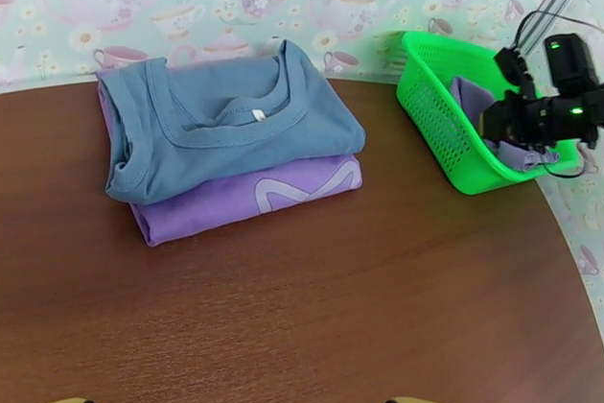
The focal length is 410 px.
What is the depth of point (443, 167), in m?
0.490
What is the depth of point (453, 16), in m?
0.515
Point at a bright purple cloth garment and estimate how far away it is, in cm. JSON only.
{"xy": [235, 199], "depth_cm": 34.6}
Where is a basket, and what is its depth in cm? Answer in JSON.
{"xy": [437, 59], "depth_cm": 53.9}
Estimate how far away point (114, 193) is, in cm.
30.6
